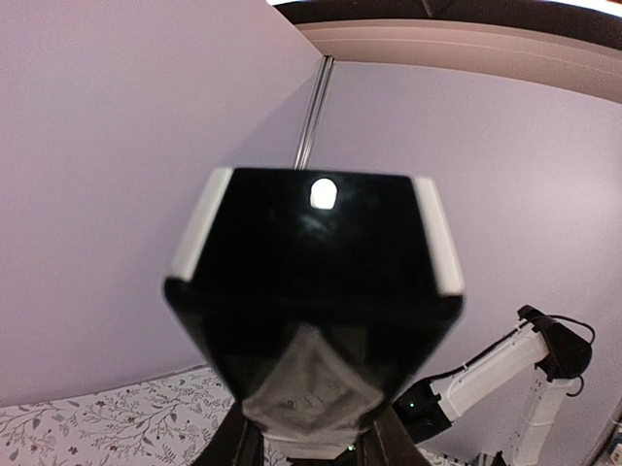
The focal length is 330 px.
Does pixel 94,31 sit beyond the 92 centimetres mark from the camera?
no
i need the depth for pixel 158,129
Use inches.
roughly 22.3 inches
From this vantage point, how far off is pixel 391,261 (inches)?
roughly 1.7 inches
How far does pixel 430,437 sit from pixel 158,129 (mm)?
roughly 687 millimetres
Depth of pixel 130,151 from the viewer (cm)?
roughly 53.0 centimetres
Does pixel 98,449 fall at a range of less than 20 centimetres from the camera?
no
